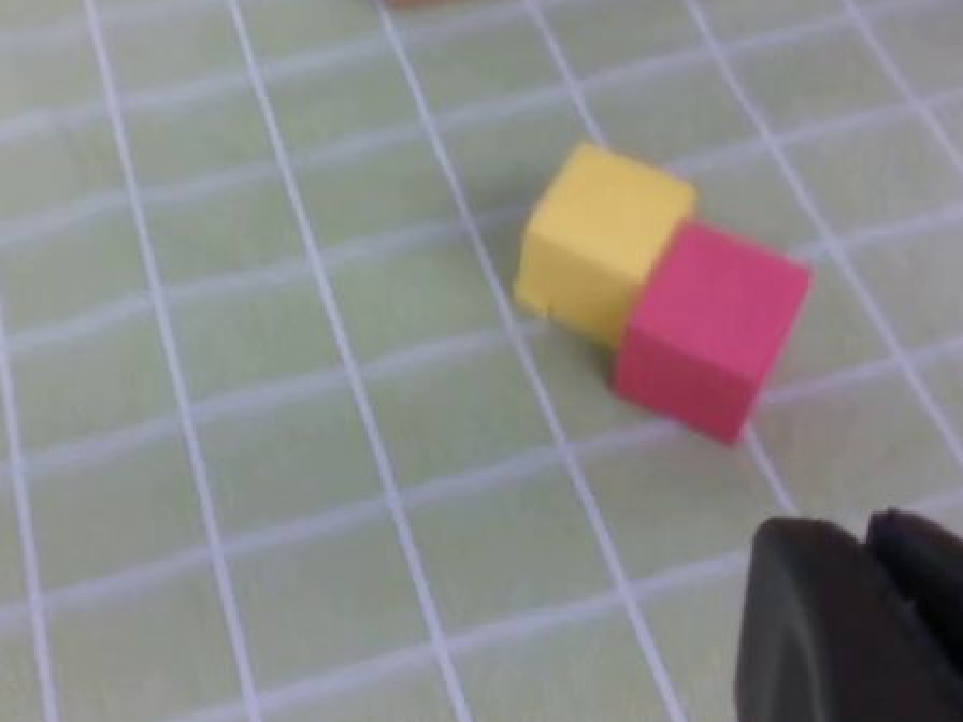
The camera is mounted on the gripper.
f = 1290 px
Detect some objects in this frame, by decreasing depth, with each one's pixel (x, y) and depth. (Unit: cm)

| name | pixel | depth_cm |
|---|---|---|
| yellow cube block | [596, 237] | 34.9 |
| red cube block | [714, 316] | 33.2 |

